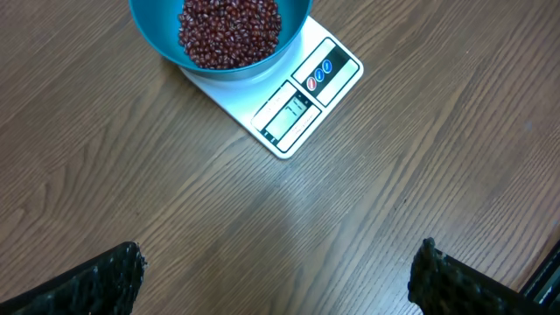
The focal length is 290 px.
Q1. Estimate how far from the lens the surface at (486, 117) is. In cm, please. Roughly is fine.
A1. around 35 centimeters

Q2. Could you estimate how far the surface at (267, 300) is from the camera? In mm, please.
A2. around 319 millimeters

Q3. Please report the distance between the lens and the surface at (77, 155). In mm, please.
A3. around 333 millimeters

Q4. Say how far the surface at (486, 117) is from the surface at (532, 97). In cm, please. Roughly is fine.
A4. around 7 centimeters

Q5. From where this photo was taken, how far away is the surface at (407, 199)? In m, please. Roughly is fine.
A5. around 0.34 meters

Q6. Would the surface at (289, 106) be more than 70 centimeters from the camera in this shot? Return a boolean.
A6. false

